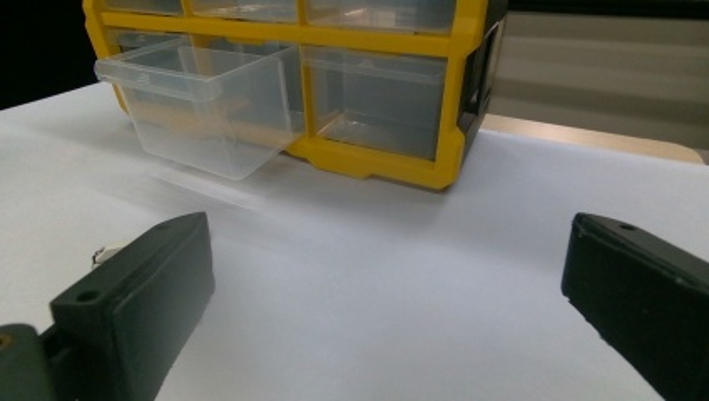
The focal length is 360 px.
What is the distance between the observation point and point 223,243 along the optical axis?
9.97 inches

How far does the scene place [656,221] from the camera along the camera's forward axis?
0.264 meters

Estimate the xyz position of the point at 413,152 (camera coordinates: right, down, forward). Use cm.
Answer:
(4.9, -3.8, 29.5)

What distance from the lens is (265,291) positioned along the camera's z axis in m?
0.216

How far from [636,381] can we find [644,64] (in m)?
1.230

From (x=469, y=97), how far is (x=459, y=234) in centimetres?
10.9

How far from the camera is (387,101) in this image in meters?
0.283

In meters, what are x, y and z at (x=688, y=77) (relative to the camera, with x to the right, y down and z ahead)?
(0.944, -0.346, 1.021)

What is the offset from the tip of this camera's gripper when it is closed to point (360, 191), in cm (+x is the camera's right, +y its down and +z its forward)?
(-0.3, -1.4, 19.1)

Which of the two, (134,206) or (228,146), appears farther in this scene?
(134,206)

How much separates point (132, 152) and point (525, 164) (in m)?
0.386

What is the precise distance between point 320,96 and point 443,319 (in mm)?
207

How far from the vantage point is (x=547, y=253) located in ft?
0.785

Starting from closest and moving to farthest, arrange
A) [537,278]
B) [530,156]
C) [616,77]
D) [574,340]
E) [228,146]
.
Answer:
1. [574,340]
2. [537,278]
3. [228,146]
4. [530,156]
5. [616,77]

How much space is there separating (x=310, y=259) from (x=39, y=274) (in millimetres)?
172

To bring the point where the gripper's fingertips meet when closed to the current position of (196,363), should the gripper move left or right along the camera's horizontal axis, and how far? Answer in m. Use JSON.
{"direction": "left", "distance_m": 0.087}

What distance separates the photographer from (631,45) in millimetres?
1042

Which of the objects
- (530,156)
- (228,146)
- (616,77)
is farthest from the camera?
(616,77)

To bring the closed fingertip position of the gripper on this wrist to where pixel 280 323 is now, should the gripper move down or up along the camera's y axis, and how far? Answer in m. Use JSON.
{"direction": "down", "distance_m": 0.061}

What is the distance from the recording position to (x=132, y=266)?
0.214 feet

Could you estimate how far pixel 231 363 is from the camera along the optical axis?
0.179m

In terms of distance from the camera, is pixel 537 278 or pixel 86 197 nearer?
pixel 537 278

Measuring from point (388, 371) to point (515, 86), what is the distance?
126.4cm

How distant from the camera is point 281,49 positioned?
30.0cm

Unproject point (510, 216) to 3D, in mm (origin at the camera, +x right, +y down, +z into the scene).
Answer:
(118, 12, 272)

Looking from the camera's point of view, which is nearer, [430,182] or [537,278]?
[537,278]

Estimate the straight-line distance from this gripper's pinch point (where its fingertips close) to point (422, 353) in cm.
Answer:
10.2
